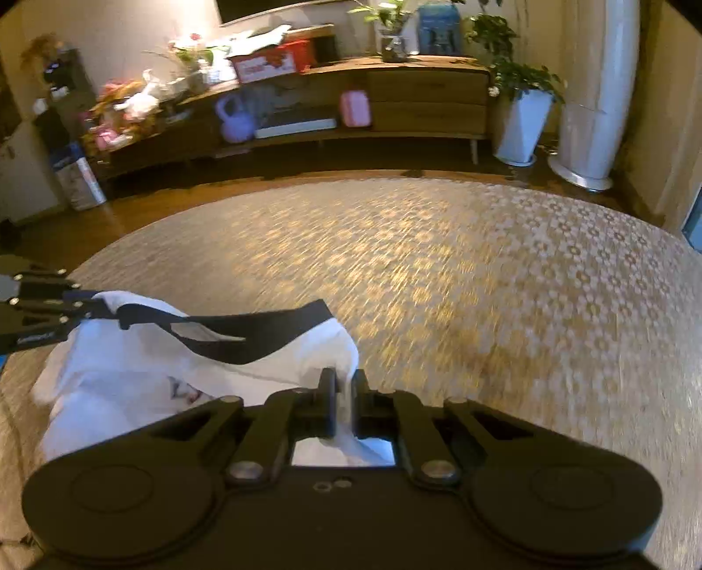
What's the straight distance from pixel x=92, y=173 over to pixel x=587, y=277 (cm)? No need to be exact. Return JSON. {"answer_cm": 270}
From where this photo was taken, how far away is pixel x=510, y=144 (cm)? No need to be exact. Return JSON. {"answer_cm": 120}
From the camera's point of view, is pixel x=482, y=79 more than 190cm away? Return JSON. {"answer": false}
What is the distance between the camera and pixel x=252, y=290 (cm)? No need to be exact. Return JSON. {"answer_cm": 35}
